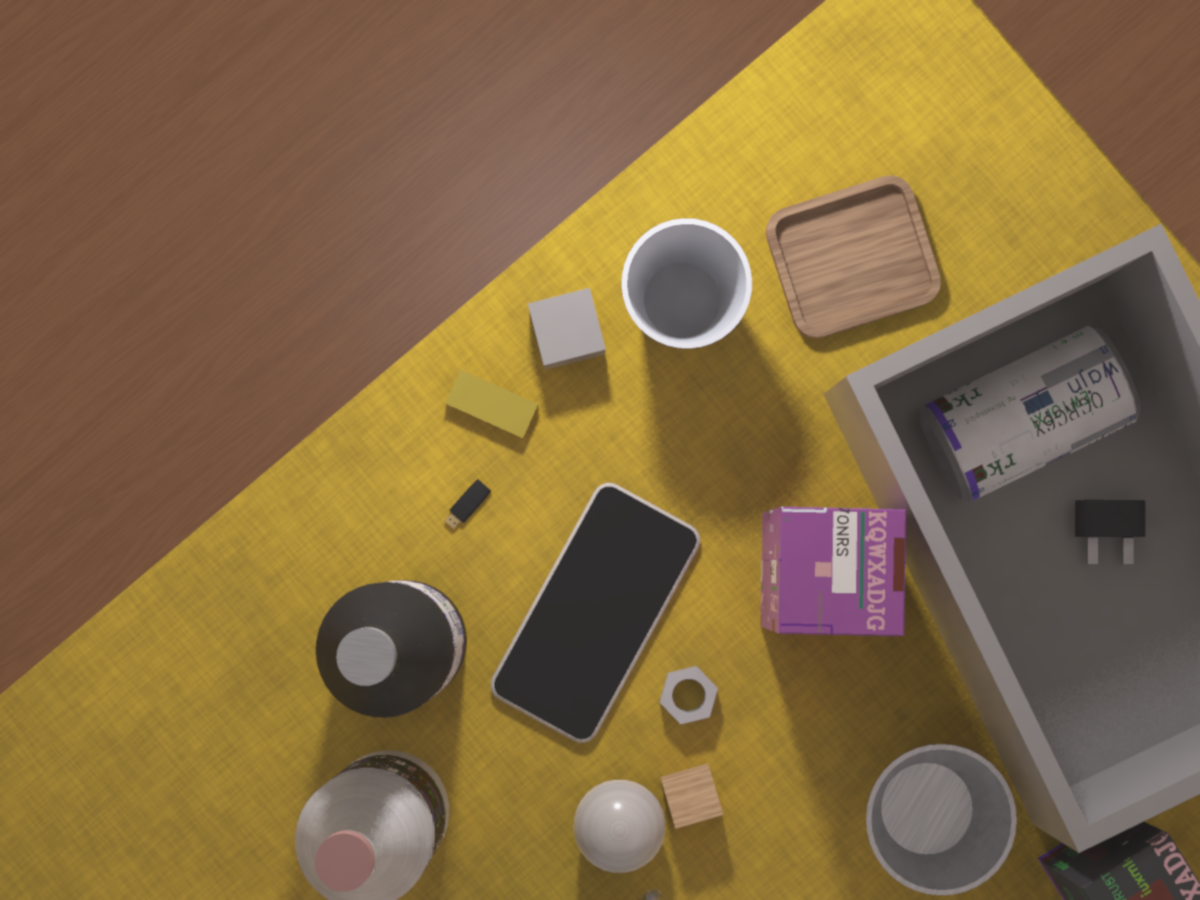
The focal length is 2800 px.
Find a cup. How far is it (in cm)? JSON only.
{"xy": [686, 283], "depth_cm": 176.2}
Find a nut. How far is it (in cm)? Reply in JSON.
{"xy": [695, 713], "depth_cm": 173.8}
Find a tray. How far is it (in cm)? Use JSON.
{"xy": [853, 257], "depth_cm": 176.3}
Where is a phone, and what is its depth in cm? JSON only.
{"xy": [595, 612], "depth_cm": 174.9}
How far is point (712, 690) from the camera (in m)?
1.739
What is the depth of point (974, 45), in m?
1.772
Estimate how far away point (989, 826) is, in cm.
171.1
